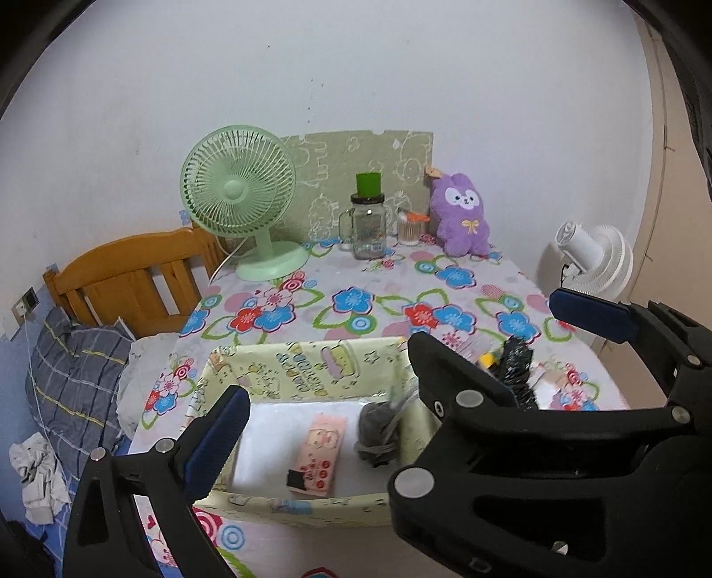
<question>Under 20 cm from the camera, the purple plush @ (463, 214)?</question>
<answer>No.</answer>
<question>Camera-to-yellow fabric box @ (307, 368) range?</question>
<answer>About 26.8 cm.</answer>
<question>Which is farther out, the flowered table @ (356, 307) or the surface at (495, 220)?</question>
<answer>The surface at (495, 220).</answer>
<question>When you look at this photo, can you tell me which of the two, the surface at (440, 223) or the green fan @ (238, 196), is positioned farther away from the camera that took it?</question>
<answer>The surface at (440, 223).</answer>
